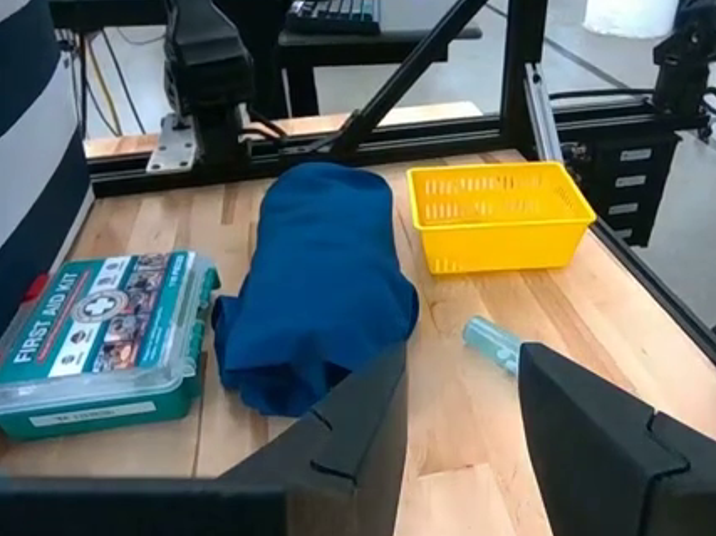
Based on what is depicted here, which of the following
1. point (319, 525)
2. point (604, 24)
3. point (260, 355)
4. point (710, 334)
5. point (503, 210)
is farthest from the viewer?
point (604, 24)

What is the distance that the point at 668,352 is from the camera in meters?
0.38

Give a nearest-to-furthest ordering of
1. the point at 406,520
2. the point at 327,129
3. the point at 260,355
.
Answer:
the point at 406,520
the point at 260,355
the point at 327,129

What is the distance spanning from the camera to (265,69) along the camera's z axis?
0.99 metres

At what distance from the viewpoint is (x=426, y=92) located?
2.66 m

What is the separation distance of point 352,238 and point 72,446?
0.23 m

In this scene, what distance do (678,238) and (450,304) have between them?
1799 millimetres

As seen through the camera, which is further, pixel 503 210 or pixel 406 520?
pixel 503 210

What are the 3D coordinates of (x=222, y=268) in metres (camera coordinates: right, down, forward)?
(-0.123, 0.001, 0.516)

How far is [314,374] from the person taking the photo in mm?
349

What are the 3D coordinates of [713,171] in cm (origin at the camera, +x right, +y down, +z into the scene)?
(158.1, -43.0, 224.8)

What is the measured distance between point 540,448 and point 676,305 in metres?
0.40

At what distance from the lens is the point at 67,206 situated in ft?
1.78

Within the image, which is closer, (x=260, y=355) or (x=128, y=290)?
(x=260, y=355)

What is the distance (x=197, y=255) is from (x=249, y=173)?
0.728 ft

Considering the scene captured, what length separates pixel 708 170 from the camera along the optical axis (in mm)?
2265

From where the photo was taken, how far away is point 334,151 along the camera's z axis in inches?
25.82

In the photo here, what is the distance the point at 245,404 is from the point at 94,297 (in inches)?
5.62

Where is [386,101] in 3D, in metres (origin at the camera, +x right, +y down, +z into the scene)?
(0.034, -0.192, 0.627)

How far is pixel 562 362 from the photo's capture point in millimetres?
92

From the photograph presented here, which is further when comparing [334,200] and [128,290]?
[334,200]

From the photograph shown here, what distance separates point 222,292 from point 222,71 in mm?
244

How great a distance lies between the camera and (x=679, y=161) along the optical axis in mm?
2337
